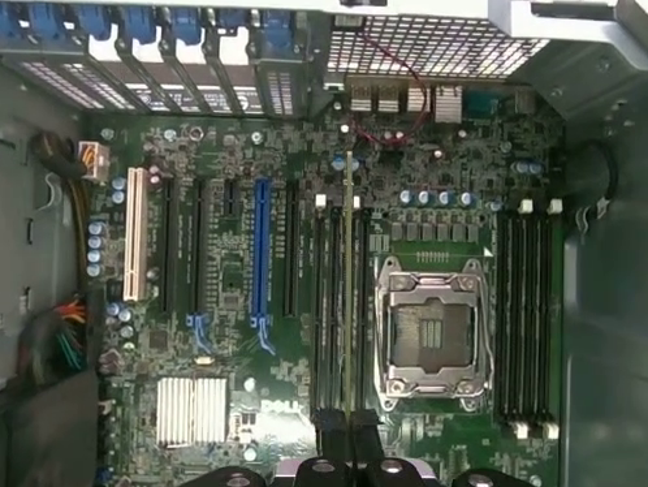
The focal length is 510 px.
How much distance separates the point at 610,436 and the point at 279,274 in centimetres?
22.3

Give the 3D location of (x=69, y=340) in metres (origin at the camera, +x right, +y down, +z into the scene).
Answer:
(-0.152, 0.058, 0.304)

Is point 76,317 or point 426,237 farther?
point 426,237

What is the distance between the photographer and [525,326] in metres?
0.350

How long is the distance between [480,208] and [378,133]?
0.087 meters

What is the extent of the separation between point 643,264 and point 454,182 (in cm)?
12.5

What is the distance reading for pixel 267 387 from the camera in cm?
34.4

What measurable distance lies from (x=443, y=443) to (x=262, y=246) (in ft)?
0.593

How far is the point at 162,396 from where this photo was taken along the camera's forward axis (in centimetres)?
33.4

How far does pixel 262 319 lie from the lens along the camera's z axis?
13.00 inches

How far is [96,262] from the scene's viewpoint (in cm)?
33.6

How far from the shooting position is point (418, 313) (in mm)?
346

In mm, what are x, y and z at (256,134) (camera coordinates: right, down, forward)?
(-45, -74, 346)

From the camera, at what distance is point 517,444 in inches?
13.79

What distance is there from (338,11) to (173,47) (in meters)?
0.085

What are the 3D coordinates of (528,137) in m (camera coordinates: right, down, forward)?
(0.142, -0.074, 0.355)

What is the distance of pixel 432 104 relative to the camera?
32.6cm

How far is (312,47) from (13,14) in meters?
0.141

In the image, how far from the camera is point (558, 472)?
1.154ft

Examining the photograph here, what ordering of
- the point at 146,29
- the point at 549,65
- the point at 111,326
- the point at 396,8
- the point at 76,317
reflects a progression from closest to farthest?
the point at 396,8, the point at 146,29, the point at 549,65, the point at 76,317, the point at 111,326

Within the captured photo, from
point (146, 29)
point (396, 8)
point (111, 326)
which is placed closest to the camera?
point (396, 8)

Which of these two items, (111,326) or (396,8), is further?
(111,326)

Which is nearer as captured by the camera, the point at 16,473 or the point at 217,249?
the point at 16,473
